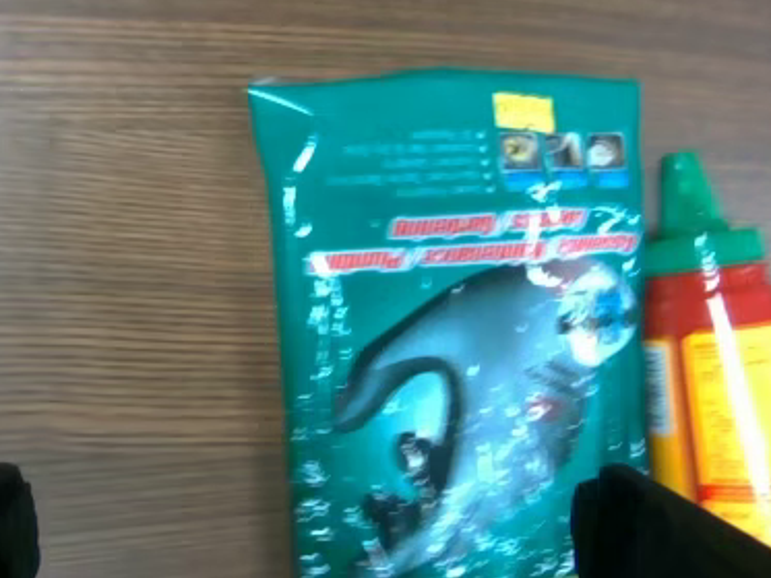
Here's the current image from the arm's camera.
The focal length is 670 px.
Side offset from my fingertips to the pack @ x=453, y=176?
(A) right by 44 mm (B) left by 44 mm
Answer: A
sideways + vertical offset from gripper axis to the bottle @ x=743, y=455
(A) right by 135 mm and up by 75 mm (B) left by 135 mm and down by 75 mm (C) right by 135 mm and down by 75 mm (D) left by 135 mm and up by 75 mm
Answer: C
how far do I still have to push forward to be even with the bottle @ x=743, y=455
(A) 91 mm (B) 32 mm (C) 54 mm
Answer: A
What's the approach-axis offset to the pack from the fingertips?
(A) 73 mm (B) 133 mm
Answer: B
